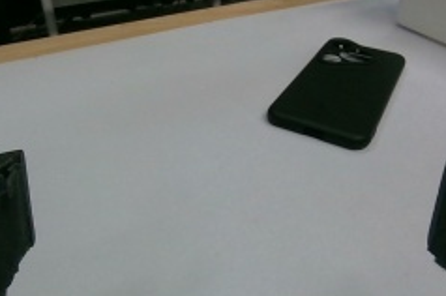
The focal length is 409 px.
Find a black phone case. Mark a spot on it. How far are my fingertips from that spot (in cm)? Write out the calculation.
Where the fingertips would meet: at (227, 181), depth ≈ 11.4 cm
Black phone case: at (340, 90), depth ≈ 33.0 cm
Ahead = object depth − fingertip depth = 33.0 − 11.4 = 21.6 cm
Right of the fingertips ≈ 11.0 cm
Down from the fingertips ≈ -5.9 cm
Straight-line distance = √(ahead² + right² + down²) = √(21.6² + 11.0² + (-5.9)²) = 24.9 cm
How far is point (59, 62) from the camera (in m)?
0.40
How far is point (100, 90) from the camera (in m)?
0.35
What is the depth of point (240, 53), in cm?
40.9
